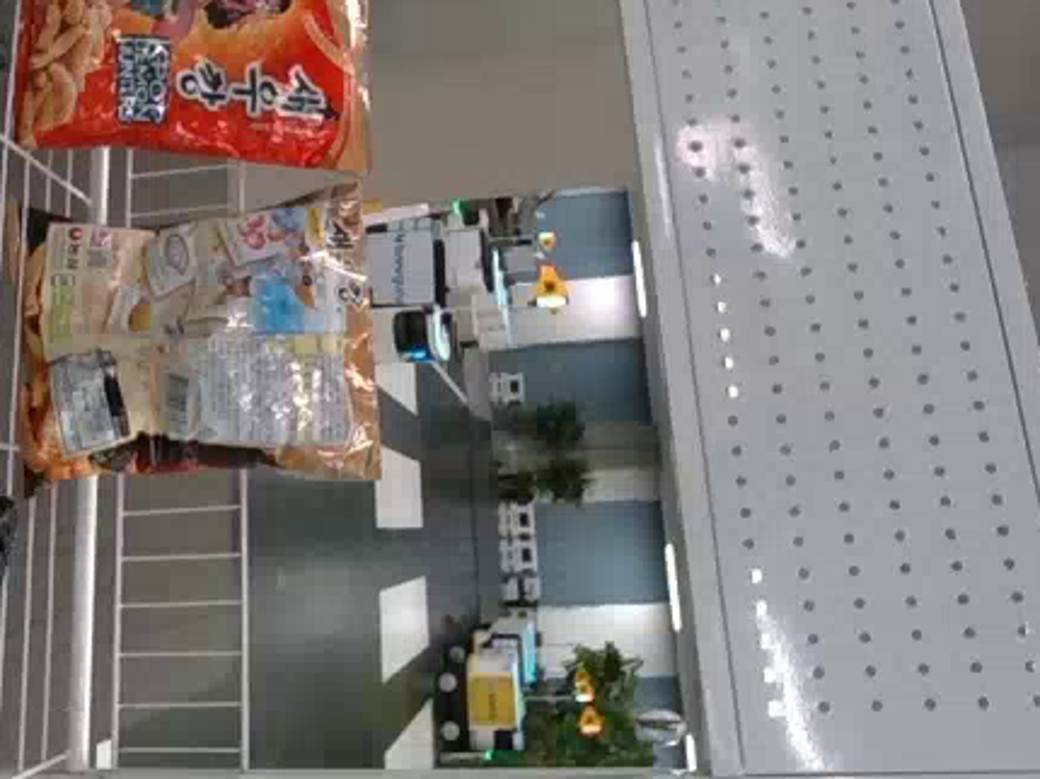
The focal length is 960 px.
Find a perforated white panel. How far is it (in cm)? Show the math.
Pixel: (854, 310)
Edge pixels: (652, 299), (1009, 221)
Apparent size = √((1009 - 652)² + (299 - 221)²) = 365 px
Actual size ≈ 19.9 cm
Depth = focal length · actual size / apparent size = 960 · 19.9 / 365 = 52.3 cm
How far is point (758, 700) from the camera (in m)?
0.478
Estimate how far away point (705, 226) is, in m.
0.545
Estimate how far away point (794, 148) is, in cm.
54.7
